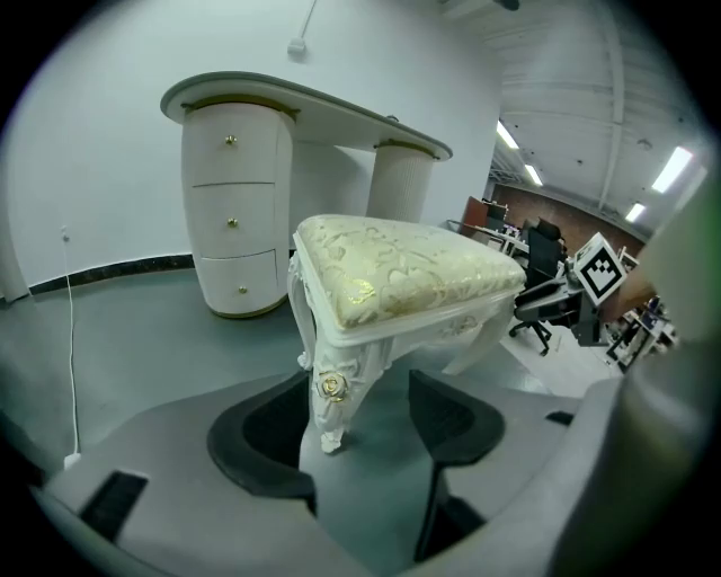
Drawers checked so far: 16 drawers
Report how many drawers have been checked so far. 16 drawers
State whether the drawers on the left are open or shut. Shut
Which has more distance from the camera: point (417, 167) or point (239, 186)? Point (417, 167) lies farther out.
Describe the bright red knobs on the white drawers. The knobs on the white drawers are gold-coloured, not red.
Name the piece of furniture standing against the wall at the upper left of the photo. A white dressing table or desk
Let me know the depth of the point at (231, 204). Looks like 42.4 cm.
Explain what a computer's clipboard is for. It temporarily holds copied or cut data so that it can be pasted elsewhere.
